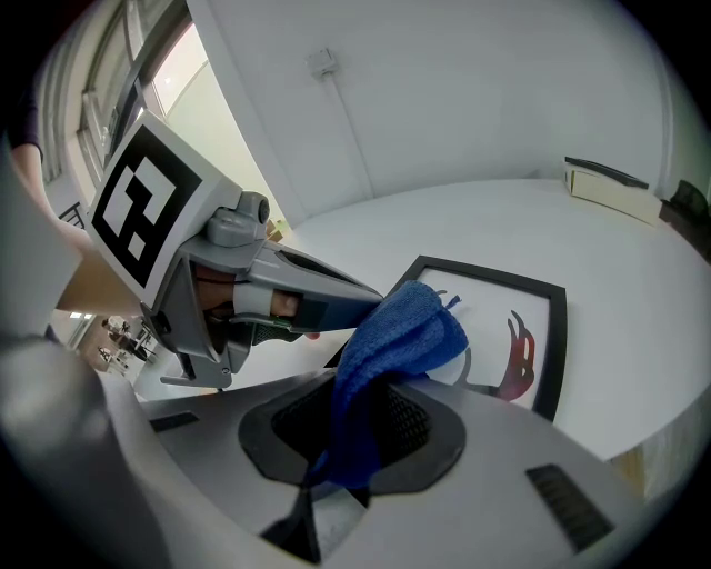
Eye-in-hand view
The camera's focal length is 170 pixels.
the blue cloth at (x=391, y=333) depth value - 9 centimetres
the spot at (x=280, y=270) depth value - 9 centimetres
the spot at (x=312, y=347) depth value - 17 centimetres
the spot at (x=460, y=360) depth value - 10 centimetres
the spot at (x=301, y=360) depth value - 16 centimetres
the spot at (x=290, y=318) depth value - 10 centimetres
